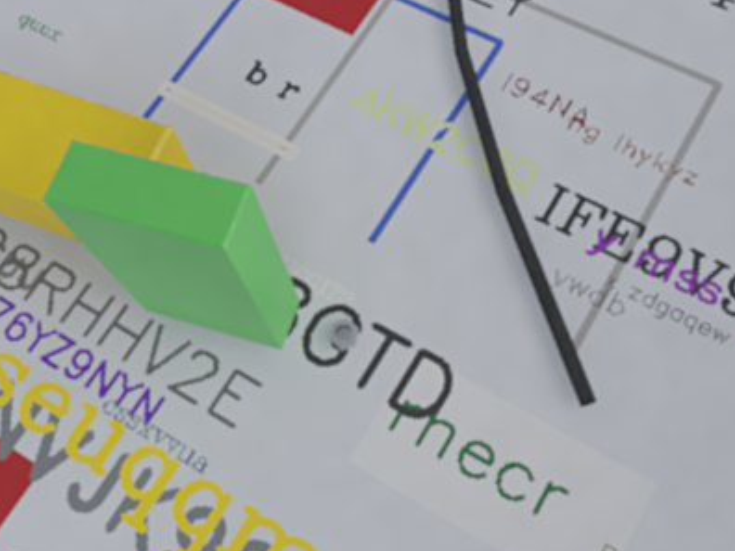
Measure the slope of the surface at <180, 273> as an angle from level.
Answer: 90 deg
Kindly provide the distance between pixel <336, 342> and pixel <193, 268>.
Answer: 7.1 centimetres
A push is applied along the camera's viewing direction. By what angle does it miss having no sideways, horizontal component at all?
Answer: 23 deg
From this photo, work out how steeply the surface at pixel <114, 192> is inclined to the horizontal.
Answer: 0 deg
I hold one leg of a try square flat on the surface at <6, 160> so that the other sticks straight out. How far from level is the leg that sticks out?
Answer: 90 deg
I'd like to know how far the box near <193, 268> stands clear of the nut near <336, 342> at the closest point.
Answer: 1.5 centimetres
